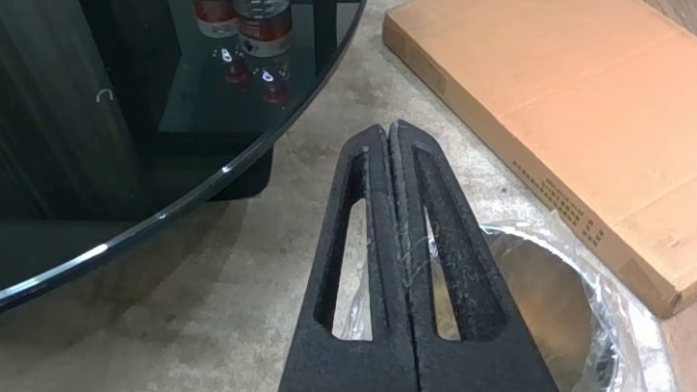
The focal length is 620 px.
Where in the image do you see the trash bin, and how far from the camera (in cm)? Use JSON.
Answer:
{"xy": [569, 330], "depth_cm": 58.9}

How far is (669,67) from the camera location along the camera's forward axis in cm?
107.1

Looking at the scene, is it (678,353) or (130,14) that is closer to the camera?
(130,14)

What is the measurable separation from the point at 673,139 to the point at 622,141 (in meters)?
0.08

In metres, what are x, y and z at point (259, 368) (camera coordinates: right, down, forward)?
(-0.117, 0.229, 0.833)

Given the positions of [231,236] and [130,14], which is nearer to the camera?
[130,14]

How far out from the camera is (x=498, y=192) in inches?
40.42

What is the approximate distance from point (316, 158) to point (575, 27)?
542 millimetres

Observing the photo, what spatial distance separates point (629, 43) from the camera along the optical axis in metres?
1.11

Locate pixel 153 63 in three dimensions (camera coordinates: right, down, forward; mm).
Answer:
(-172, -117, 542)

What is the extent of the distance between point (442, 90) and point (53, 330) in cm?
73.8

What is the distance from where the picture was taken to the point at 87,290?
90.2 cm

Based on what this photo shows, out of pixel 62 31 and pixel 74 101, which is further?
pixel 62 31

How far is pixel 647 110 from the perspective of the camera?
3.317ft

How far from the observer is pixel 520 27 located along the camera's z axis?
1146 mm

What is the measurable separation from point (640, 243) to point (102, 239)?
28.15 inches

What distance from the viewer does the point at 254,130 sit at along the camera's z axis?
490 millimetres

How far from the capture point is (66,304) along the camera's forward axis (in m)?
0.89
